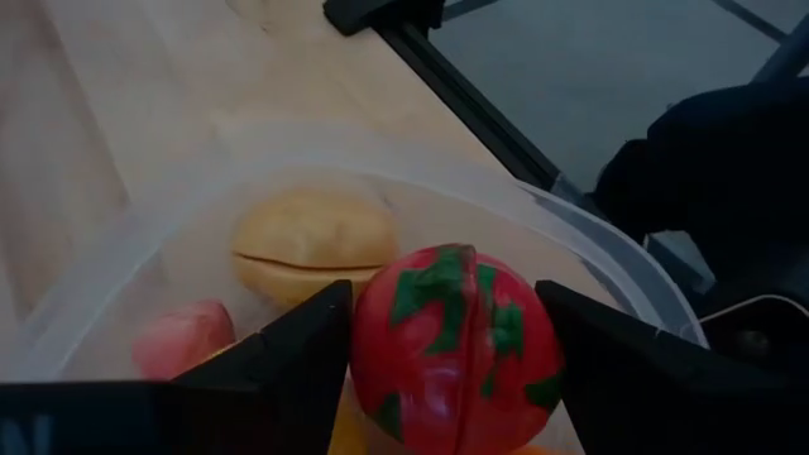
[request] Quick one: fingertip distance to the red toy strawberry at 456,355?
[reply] Approximately 3.6 cm
